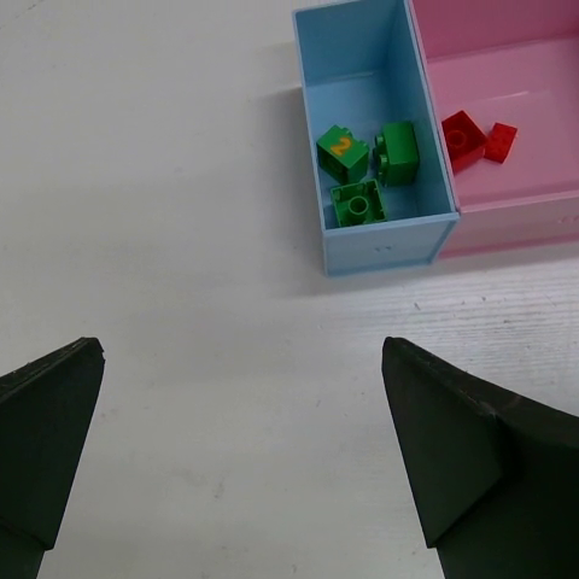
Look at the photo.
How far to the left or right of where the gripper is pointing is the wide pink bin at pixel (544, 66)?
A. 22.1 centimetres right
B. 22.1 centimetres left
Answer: A.
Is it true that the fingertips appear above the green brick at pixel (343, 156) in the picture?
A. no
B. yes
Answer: A.
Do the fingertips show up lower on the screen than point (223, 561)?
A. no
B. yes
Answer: A.
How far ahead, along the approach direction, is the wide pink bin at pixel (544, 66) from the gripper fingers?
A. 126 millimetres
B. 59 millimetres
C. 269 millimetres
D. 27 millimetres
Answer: C.
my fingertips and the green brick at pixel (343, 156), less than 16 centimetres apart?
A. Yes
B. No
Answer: B.
